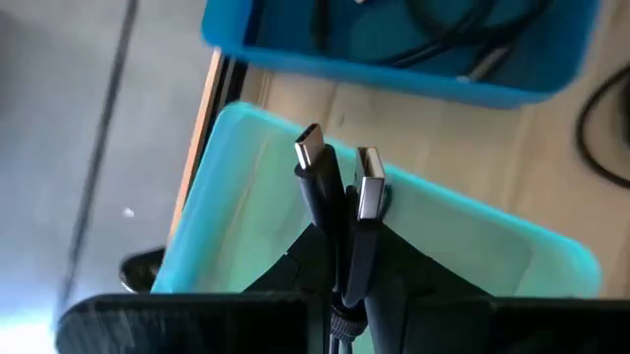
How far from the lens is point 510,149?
234 millimetres

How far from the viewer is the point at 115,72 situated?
5.169 feet

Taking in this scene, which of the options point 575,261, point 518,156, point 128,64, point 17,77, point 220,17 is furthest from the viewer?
point 17,77

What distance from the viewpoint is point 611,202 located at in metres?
0.213

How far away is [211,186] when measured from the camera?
0.264m

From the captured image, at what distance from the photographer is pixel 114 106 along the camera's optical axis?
156.7 centimetres

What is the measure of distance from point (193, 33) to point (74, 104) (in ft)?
2.674

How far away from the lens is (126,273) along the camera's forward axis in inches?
12.39

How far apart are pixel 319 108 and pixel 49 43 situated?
2194 mm

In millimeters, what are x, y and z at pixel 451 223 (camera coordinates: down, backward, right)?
(34, -247, 104)

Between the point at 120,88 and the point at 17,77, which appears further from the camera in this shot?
the point at 17,77

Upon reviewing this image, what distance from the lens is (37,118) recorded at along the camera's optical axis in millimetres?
1763

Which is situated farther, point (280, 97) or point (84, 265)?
point (84, 265)

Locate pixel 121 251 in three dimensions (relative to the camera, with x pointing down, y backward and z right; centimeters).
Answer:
(34.6, -152.7, -94.5)

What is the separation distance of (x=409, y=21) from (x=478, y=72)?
0.070m

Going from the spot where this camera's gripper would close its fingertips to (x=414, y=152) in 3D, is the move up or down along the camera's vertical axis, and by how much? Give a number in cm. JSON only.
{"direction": "up", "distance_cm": 4.1}

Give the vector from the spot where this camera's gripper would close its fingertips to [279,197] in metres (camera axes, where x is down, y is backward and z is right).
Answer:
(-0.003, -0.187, -0.045)

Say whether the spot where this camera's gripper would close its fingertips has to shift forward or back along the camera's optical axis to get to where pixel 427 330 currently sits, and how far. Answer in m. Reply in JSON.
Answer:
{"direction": "back", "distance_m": 0.059}

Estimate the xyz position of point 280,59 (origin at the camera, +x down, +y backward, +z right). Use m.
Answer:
(-0.088, -0.233, -0.027)

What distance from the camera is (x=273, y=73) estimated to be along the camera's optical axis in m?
0.305

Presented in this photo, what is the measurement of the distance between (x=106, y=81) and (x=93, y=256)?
887 mm

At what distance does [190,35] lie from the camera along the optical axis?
1.418 metres

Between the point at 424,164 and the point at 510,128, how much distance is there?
66mm

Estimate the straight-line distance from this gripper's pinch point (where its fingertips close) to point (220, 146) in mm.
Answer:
170

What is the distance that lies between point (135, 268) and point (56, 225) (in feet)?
6.038

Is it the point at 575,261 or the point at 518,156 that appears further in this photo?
the point at 518,156

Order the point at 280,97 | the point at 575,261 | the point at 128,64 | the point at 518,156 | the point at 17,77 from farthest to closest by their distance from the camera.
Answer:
the point at 17,77, the point at 128,64, the point at 280,97, the point at 518,156, the point at 575,261
